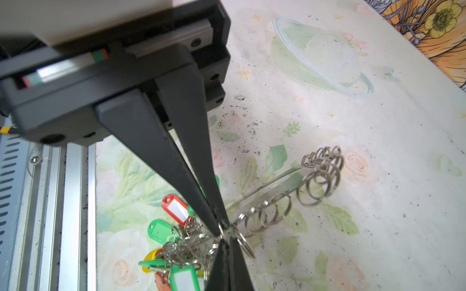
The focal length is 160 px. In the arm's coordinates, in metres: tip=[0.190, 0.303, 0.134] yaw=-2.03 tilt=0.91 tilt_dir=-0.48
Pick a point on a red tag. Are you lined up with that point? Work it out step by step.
Red tag: pixel (175, 207)
Going straight down, the gripper lands at: (222, 241)
Error right in the image ≈ -0.062 m
Error up in the image ≈ 0.037 m
Image right, in the arm's axes = (cos(yaw), sin(yaw)) = (cos(-2.03), sin(-2.03)) = (-0.443, -0.896)
Image up, in the arm's axes = (-sin(yaw), cos(yaw)) = (0.896, -0.443)
Move = error right × image right + error up × image up = -0.062 × (-0.443, -0.896) + 0.037 × (0.896, -0.443) = (0.061, 0.039) m
New position = tip + move = (0.190, 0.303) + (0.061, 0.039) = (0.251, 0.342) m
Distance to move = √(0.061² + 0.039²) = 0.072 m
Lined up (within 0.02 m)? 0.072 ≥ 0.02, so no
